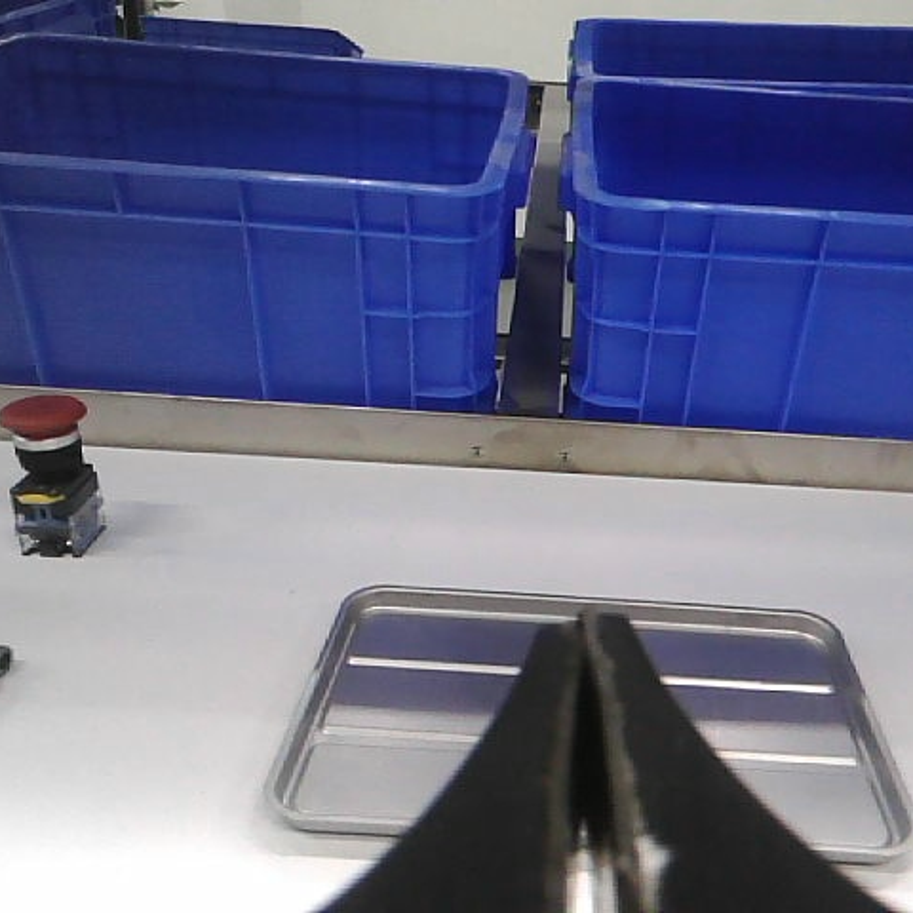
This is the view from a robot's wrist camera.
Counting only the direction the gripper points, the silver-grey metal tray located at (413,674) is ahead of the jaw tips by 25.0 centimeters.
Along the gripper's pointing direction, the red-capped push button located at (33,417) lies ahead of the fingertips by 33.0 centimeters.
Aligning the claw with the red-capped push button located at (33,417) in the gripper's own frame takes 26.3 centimeters left and 8.1 centimeters down.
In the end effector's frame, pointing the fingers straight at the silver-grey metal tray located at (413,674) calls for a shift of 7.2 centimeters left and 17.1 centimeters down.
